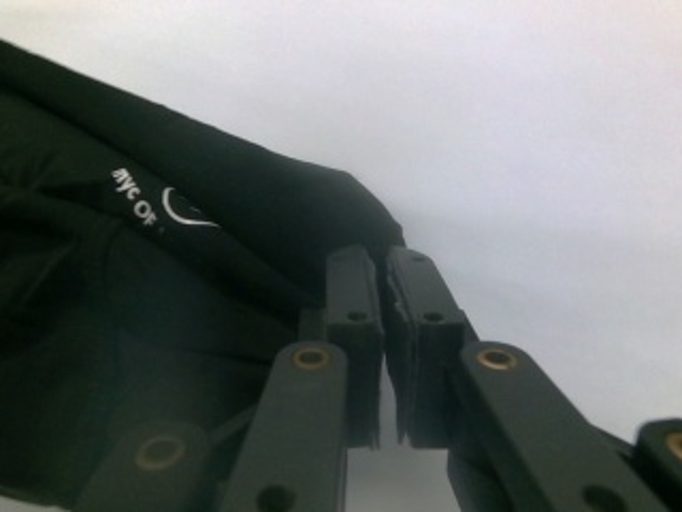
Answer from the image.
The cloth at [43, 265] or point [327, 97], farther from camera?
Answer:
Point [327, 97].
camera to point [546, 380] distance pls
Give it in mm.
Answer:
64 millimetres.
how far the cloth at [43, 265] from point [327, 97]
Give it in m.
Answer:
0.13 metres.
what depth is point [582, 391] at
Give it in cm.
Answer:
12 centimetres.
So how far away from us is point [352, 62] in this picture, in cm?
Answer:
23 centimetres.
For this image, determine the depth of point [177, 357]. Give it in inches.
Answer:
5 inches.
